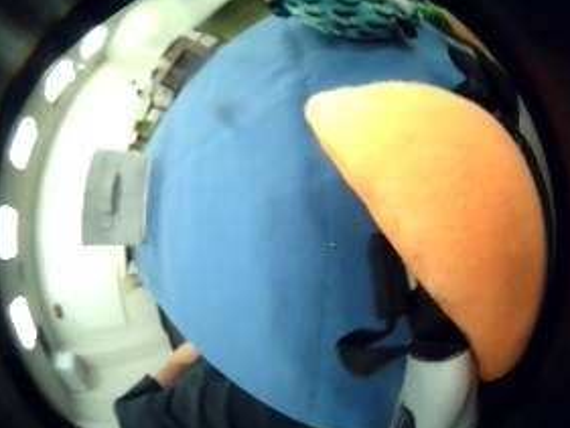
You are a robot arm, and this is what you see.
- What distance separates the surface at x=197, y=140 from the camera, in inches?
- 5.9 inches.
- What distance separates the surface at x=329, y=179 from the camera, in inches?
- 3.2 inches.
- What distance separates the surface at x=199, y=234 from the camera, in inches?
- 5.3 inches.
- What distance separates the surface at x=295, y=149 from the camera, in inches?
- 3.6 inches.
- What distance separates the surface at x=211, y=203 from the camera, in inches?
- 5.0 inches.
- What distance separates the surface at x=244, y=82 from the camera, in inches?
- 4.6 inches.
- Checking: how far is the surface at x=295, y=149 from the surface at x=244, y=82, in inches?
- 3.9 inches.
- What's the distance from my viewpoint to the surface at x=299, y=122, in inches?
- 3.5 inches.
